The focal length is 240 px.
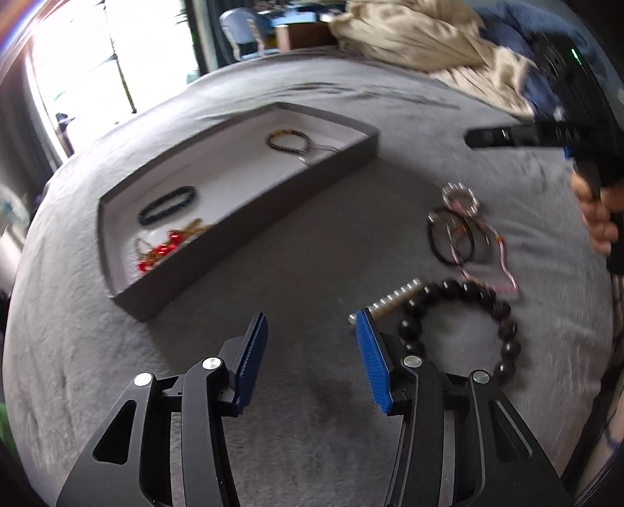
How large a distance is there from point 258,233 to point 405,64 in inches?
40.52

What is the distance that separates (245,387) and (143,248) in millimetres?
192

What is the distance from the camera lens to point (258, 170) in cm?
25.0

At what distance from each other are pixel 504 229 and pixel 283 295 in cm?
21.2

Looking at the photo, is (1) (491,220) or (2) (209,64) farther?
(2) (209,64)

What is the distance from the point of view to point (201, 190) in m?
0.236

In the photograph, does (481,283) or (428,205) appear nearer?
(481,283)

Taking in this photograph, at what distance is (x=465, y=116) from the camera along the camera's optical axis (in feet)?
1.253

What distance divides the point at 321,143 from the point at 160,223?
21.3 centimetres

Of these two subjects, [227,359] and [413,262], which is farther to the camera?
[413,262]

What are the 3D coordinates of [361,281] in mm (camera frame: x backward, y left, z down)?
(-157, -33, 16)

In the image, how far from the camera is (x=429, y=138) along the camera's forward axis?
11.18 inches

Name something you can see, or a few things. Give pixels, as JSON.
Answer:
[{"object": "black bead bracelet", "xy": [488, 312]}]

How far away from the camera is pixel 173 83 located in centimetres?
165.9

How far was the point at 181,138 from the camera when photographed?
35.2 cm

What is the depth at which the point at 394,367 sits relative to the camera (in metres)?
0.071

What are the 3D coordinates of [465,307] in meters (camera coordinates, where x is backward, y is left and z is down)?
(-0.135, -0.103, 0.033)

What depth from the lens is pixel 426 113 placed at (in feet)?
1.171
